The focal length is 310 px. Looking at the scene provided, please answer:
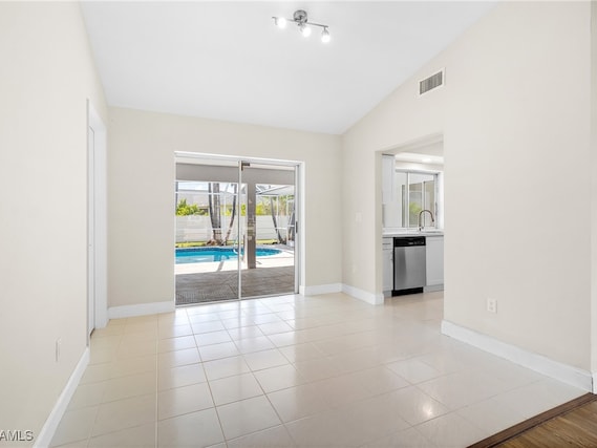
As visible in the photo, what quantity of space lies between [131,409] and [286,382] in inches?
39.9

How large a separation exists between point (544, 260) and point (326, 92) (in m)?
2.84

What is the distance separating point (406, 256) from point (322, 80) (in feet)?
9.31

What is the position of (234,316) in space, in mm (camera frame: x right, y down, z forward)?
(-797, 1147, 3821)

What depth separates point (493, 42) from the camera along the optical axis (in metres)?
2.71

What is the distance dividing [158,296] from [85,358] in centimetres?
146

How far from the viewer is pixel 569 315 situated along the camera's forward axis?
2250 millimetres

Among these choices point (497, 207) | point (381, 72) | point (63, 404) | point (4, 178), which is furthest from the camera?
point (381, 72)

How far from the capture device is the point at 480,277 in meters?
2.87

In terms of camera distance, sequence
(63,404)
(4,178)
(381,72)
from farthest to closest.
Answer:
(381,72), (63,404), (4,178)

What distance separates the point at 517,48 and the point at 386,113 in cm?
159

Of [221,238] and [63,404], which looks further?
[221,238]

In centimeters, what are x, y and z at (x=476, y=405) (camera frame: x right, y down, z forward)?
(113, 116, 197)

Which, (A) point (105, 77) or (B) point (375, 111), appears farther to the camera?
(B) point (375, 111)

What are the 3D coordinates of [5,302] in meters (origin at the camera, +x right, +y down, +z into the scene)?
(-1.23, 0.33, 1.28)

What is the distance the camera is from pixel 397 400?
202 centimetres

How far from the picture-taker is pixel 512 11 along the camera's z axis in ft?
8.40

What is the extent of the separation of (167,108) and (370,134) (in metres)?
2.69

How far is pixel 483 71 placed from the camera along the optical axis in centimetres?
280

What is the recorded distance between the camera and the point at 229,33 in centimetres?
279

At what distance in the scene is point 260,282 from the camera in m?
5.62

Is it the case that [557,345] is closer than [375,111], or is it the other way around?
[557,345]

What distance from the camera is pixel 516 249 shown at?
8.42 ft
